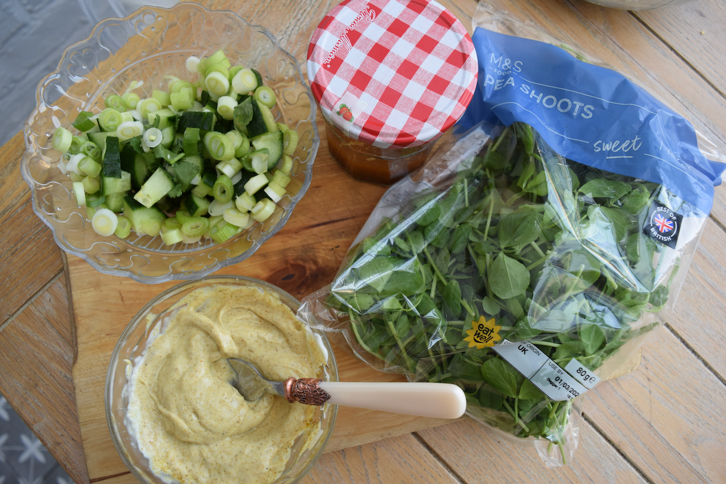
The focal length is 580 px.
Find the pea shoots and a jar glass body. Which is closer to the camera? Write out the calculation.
Pea shoots: pixel (507, 276), depth ~ 28.6 cm
Jar glass body: pixel (374, 157), depth ~ 31.8 cm
Depths: 28.6 < 31.8
Closer: pea shoots
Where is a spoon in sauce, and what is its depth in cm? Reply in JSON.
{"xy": [355, 393], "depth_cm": 28.3}
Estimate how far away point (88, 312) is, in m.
0.34
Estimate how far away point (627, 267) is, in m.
0.29
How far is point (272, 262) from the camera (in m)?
0.35
